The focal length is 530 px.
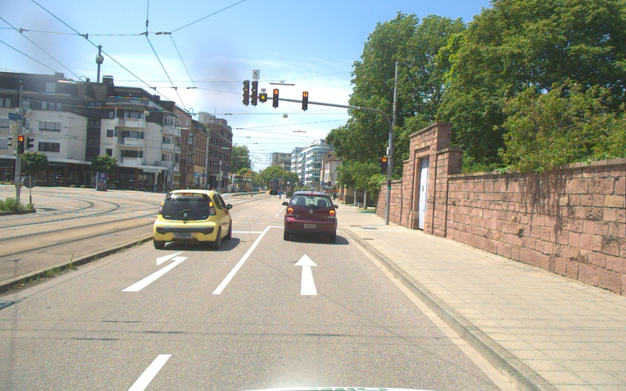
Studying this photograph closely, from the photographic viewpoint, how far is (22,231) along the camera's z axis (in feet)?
48.3

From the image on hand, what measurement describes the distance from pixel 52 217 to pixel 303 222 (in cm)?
1138

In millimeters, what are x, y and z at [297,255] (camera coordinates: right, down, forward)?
(-494, 1429, 12529)

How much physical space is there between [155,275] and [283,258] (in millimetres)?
3301

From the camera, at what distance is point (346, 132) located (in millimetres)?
36862

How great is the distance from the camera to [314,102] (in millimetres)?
25166

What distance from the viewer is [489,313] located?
6.36m

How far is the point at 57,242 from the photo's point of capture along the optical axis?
12.9 m

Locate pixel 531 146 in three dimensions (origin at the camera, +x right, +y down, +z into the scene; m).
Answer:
(4.18, -0.85, 10.31)

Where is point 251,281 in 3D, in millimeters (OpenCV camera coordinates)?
(-1120, 1430, 8883)

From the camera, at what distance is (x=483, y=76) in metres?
30.1

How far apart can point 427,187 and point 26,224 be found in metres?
14.5

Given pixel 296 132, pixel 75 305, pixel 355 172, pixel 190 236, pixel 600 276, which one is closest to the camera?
pixel 75 305

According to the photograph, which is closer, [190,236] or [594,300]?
[594,300]

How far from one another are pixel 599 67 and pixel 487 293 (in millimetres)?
17601

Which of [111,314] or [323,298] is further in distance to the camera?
[323,298]

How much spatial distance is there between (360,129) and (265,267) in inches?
981

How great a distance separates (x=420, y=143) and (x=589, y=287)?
13.7 m

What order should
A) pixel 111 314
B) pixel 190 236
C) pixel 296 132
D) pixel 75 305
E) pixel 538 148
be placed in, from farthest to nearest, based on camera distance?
pixel 296 132, pixel 190 236, pixel 538 148, pixel 75 305, pixel 111 314

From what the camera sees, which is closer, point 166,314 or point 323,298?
point 166,314

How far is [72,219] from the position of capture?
2036 cm

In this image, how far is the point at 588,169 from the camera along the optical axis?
8.91 metres

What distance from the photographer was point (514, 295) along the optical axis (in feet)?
24.6
